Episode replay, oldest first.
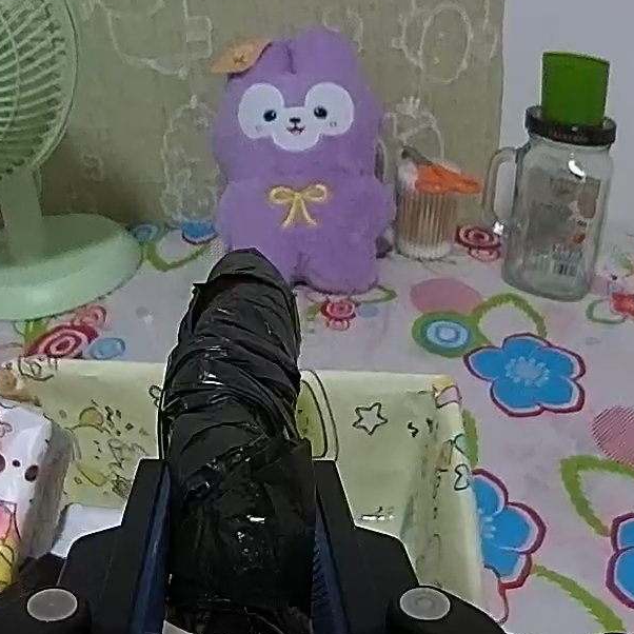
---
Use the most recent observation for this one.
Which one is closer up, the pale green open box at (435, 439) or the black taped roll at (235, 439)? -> black taped roll
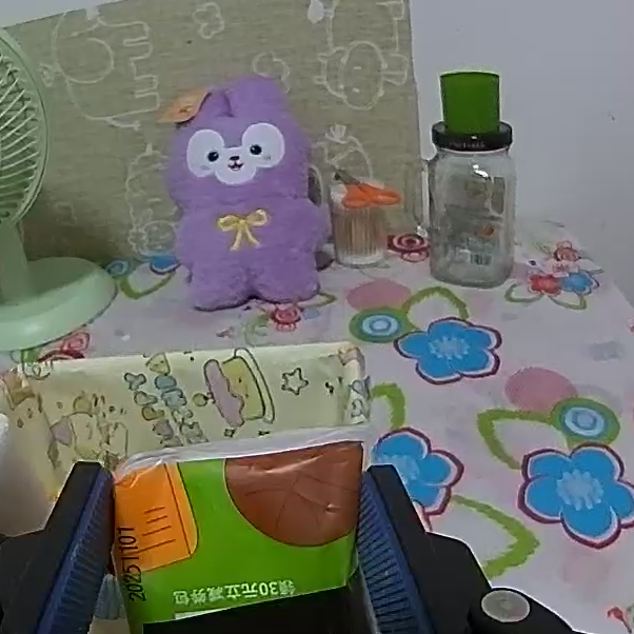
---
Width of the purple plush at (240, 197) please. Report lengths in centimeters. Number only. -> 12.4
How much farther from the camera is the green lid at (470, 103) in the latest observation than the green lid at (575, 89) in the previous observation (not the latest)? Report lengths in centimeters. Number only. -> 9.7
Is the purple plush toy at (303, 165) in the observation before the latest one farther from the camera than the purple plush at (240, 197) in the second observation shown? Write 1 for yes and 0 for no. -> 0
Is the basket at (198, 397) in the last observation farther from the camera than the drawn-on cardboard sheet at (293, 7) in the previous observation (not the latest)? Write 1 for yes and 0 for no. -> 0
